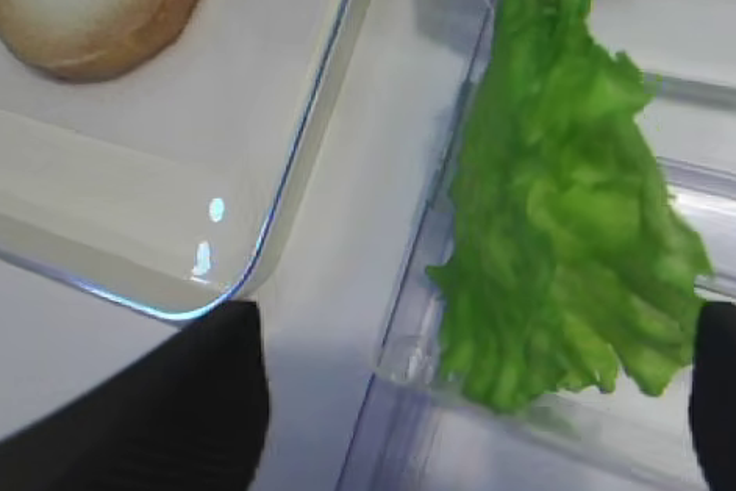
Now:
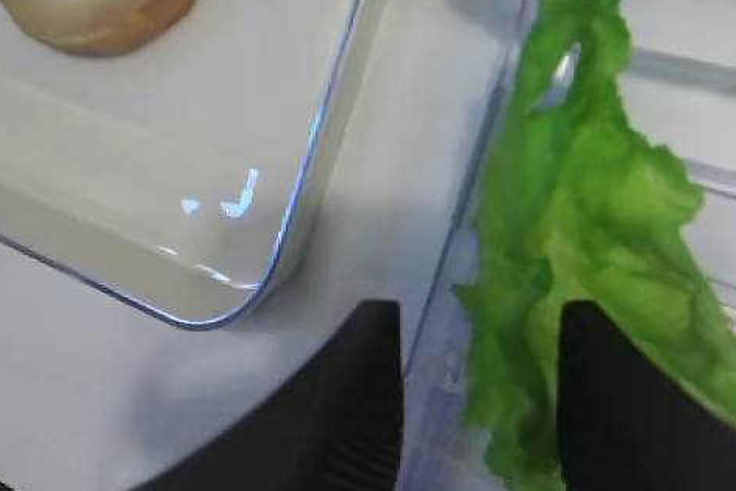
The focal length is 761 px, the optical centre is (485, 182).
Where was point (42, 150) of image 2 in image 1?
[25, 170]
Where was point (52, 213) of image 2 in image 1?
[32, 227]
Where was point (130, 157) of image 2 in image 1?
[114, 171]
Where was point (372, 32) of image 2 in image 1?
[349, 51]
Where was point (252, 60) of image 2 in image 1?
[237, 79]
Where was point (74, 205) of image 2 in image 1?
[54, 220]
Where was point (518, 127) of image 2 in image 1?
[493, 74]
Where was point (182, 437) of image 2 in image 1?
hidden
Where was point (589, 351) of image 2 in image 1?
on the gripper
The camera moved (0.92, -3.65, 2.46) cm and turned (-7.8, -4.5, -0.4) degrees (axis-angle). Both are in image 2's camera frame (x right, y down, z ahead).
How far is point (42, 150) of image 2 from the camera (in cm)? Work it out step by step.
Match in image 1: (25, 170)
Lens distortion: small
With the camera's turn undone = (25, 170) rotated by (7.8, 4.5, 0.4) degrees = (99, 65)
Disparity in y = 65 - 150 = -85 px
Pixels from centre = 65 - 182 = -117 px
Depth = (focal length × move down - pixels from centre × move ahead) / disparity = (761 × (-3.65) - (-117) × 2.46) / (-85) = (-2777.65 - (-287.82)) / (-85) = -2489.83 / (-85) = 29.3 cm
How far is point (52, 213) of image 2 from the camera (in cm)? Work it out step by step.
Match in image 1: (32, 227)
Lens distortion: small
With the camera's turn undone = (32, 227) rotated by (7.8, 4.5, 0.4) degrees = (109, 121)
Disparity in y = 121 - 213 = -92 px
Pixels from centre = 121 - 182 = -61 px
Depth = (focal length × move down - pixels from centre × move ahead) / disparity = (761 × (-3.65) - (-61) × 2.46) / (-92) = (-2777.65 - (-150.06)) / (-92) = -2627.59 / (-92) = 28.6 cm
